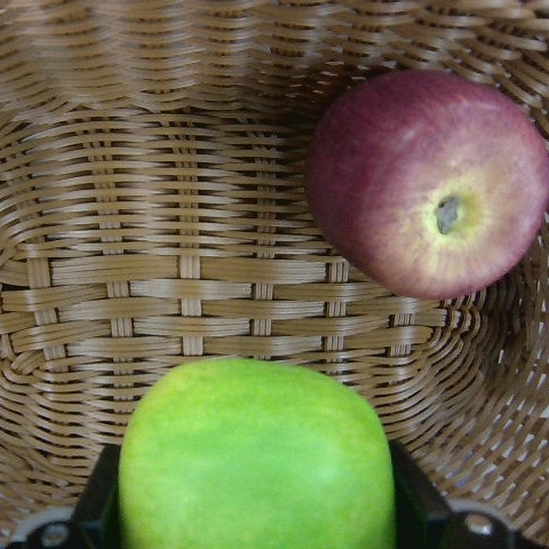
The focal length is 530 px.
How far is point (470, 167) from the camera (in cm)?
16.1
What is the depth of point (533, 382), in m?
0.250
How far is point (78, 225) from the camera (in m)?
0.222
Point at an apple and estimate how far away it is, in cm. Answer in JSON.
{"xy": [430, 185], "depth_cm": 16.3}
